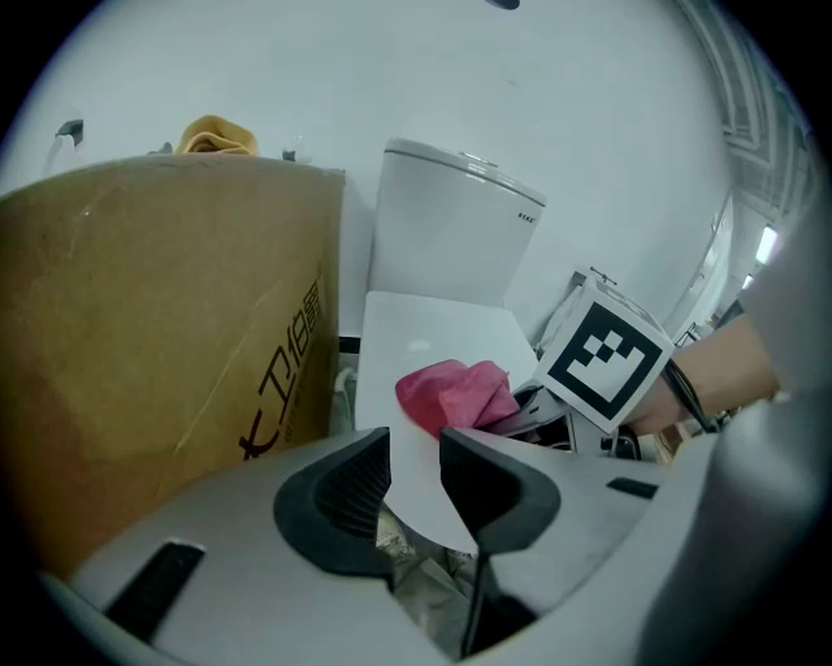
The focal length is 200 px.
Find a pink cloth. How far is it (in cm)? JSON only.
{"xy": [443, 394], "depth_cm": 19.9}
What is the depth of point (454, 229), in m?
0.367
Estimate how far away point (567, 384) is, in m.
0.099
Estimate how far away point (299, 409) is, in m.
0.283
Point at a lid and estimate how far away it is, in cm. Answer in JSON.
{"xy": [466, 163], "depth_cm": 28.3}
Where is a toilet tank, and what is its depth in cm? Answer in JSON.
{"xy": [455, 223], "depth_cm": 35.8}
